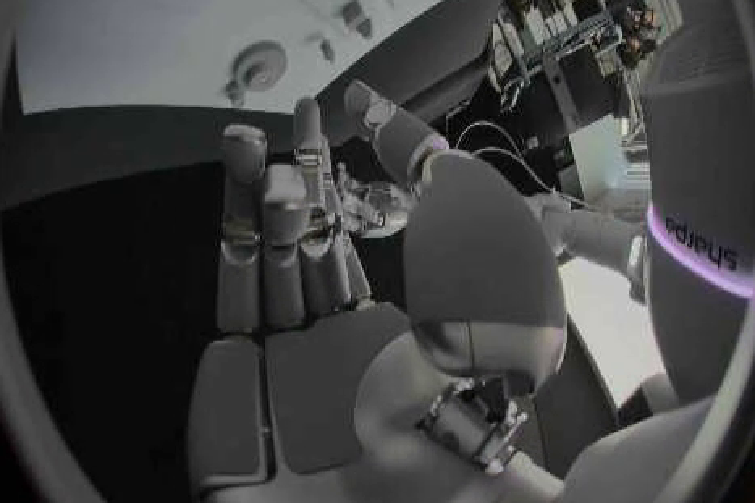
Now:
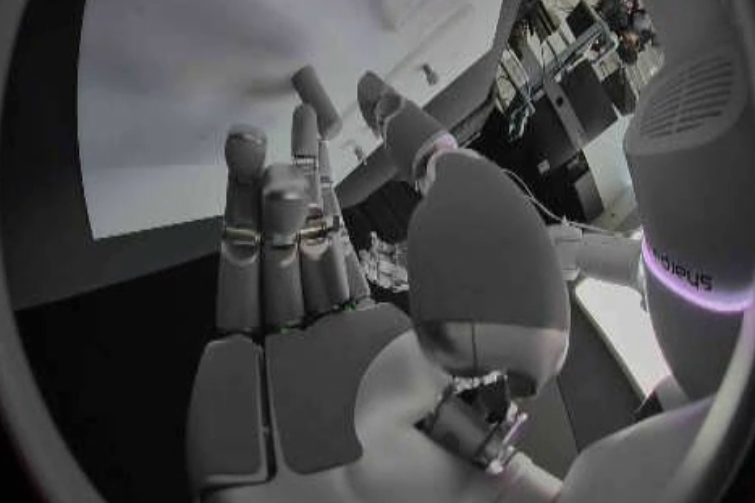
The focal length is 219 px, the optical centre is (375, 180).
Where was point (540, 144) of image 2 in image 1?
[532, 121]
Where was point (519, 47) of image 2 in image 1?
[520, 13]
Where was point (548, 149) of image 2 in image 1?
[539, 128]
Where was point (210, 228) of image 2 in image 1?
[151, 124]
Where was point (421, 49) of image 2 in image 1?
out of view
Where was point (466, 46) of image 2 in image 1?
out of view
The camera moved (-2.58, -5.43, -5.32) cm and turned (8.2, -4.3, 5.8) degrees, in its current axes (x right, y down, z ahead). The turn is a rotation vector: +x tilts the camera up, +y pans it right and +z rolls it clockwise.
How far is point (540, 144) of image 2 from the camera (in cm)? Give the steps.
Match in image 1: (532, 121)
Lens distortion: too large to triangulate
Depth by eye ≈ 104.6 cm
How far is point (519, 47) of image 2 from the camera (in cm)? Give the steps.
Match in image 1: (520, 13)
Lens distortion: too large to triangulate
Depth by eye ≈ 104.9 cm
